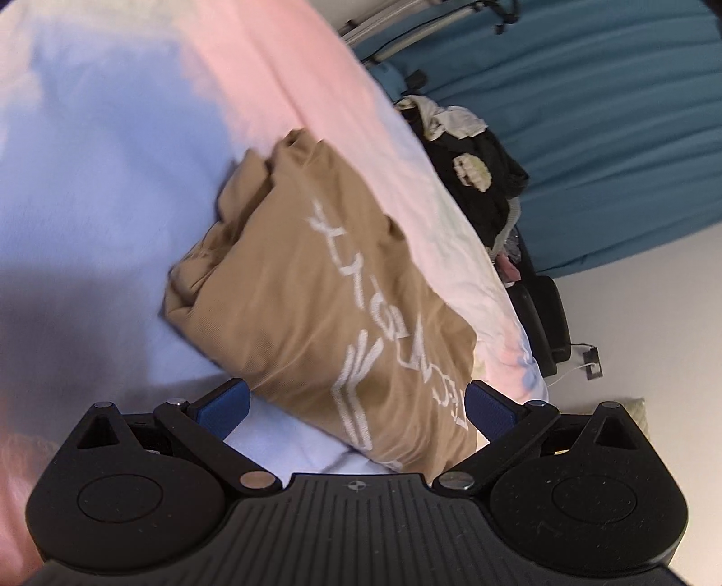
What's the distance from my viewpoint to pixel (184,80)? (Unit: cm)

17.1 cm

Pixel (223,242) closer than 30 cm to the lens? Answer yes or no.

yes

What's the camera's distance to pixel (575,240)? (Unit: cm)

168.8 cm

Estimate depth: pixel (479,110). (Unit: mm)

1273 mm

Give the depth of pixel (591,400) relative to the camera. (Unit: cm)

134.2 cm

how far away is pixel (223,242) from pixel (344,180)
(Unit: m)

0.112 m

